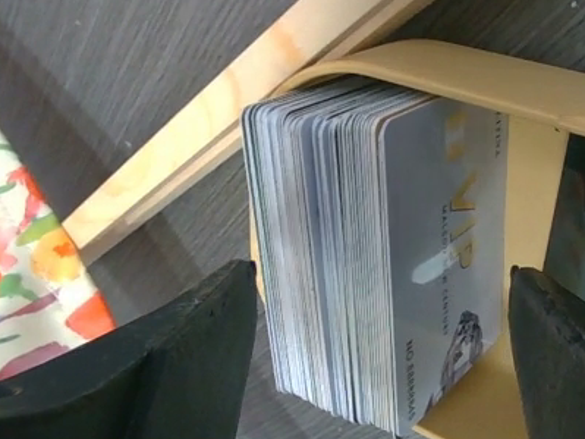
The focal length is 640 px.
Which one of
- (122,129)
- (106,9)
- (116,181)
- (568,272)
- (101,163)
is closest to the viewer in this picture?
(568,272)

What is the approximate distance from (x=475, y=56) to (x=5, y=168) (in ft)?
0.646

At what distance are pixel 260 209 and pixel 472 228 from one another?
56mm

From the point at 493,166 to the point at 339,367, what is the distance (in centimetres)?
6.7

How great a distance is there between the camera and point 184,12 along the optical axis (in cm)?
23.3

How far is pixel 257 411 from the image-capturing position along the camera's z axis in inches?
12.32

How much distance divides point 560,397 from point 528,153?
3.29 inches

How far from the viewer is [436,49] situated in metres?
0.162

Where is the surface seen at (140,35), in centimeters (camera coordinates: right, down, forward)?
(-5.8, -7.1, 25.4)

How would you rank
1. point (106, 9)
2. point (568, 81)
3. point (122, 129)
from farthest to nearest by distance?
point (122, 129)
point (106, 9)
point (568, 81)

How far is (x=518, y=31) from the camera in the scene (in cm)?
15.8

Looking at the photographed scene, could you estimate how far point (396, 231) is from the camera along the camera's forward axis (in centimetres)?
14.4

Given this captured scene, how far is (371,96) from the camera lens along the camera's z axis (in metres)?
0.147

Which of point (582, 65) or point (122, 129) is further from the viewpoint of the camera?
point (122, 129)

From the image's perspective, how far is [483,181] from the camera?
163 millimetres

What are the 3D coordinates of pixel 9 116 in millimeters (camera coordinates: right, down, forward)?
(-142, -53, 346)

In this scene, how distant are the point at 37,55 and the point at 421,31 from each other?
0.201 m

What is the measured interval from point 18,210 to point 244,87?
13.4cm

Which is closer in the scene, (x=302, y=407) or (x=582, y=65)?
(x=582, y=65)

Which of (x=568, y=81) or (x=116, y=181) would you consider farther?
(x=116, y=181)

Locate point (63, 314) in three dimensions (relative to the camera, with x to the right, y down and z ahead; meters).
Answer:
(-0.085, 0.036, 0.259)

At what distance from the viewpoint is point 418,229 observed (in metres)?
0.149

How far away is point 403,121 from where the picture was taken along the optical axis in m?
0.136
